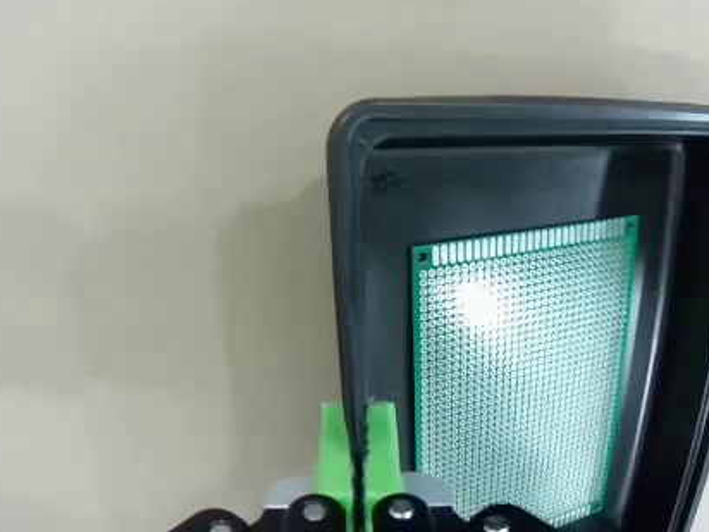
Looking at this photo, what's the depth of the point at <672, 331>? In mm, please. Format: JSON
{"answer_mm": 195}
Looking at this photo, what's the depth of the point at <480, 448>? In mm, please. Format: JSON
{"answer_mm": 191}
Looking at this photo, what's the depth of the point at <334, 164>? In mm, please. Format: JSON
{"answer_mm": 122}
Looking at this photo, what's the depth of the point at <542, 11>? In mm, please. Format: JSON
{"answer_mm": 160}
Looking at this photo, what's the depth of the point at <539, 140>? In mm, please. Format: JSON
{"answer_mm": 161}
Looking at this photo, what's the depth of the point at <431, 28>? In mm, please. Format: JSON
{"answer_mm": 155}
